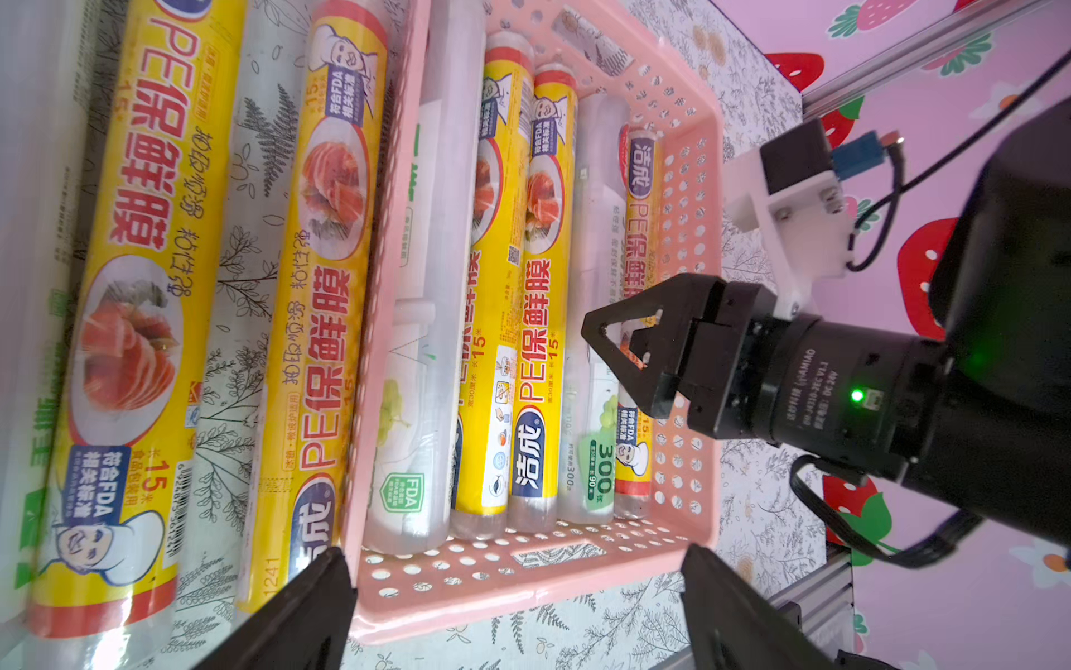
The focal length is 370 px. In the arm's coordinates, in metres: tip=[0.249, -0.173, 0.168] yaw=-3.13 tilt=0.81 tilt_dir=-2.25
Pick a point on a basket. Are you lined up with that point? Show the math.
Basket: at (466, 582)
Spot straight below the gripper: (401, 479)
Offset right in the picture ≈ 0.025 m
Offset up in the picture ≈ -0.043 m
Picture right, in the arm's axes = (cos(yaw), sin(yaw)) = (cos(-3.13), sin(-3.13)) = (-1.000, -0.012)
Picture up, in the arm's axes = (-sin(yaw), cos(yaw)) = (0.012, -1.000)
Move = offset right × picture right + offset up × picture up = 0.025 × (-1.000, -0.012) + (-0.043) × (0.012, -1.000) = (-0.026, 0.043) m
Goal = tip + move = (0.249, -0.173) + (-0.026, 0.043) = (0.223, -0.130) m
Length of the move = √((-0.026)² + 0.043²) = 0.050 m
Lined up (within 0.02 m)? 0.050 ≥ 0.02, so no
